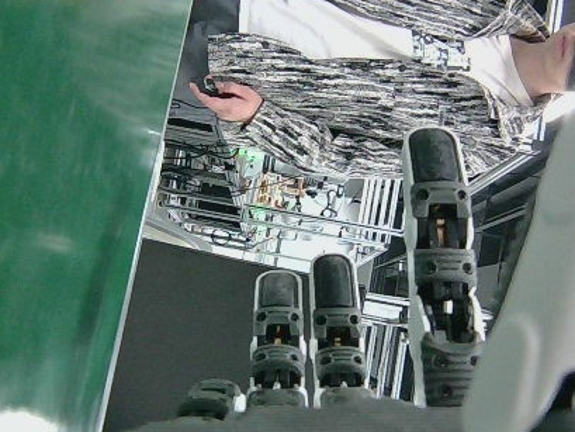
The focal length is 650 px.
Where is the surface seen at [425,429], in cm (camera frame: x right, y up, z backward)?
(1.9, -2.9, -8.7)

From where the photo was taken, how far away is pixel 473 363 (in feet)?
0.534

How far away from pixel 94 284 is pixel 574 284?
17.0cm

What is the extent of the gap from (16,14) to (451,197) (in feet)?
0.418

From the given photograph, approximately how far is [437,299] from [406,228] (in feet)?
0.080

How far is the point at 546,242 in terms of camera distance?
0.072 meters

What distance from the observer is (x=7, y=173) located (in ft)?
0.363

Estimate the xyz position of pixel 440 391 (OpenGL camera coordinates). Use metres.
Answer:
(0.038, -0.044, -0.161)

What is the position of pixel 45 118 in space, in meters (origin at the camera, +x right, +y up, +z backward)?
(-0.046, 0.018, -0.124)

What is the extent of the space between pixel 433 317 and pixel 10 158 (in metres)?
0.115

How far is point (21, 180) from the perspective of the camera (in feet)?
0.385

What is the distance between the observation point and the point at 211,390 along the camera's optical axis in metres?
0.184

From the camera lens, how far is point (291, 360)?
0.213m

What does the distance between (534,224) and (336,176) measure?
1454 mm

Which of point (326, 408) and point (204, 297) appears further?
point (204, 297)

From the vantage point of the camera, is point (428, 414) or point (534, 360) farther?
point (428, 414)

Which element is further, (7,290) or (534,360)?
(7,290)

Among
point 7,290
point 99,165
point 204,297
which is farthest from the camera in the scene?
point 204,297

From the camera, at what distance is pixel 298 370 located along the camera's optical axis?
211 mm

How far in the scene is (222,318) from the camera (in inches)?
21.94

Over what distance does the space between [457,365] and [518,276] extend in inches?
3.87

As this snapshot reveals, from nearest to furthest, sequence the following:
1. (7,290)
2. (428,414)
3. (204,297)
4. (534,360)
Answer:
(534,360), (428,414), (7,290), (204,297)

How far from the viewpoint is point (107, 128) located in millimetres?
177
